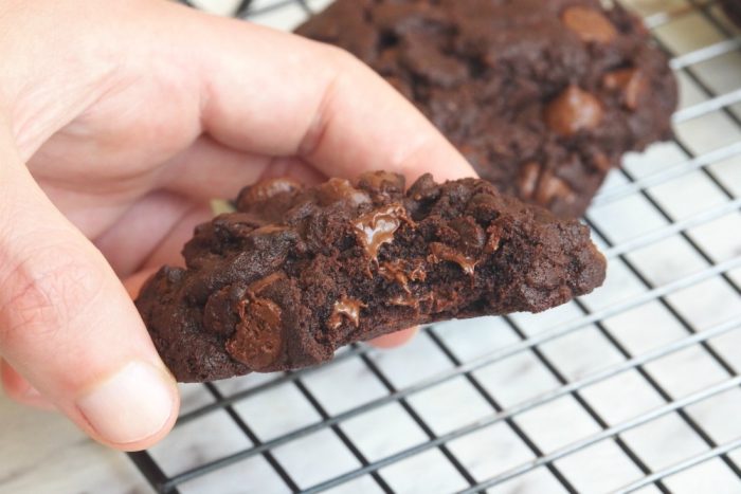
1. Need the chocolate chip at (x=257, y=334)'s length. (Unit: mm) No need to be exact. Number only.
12
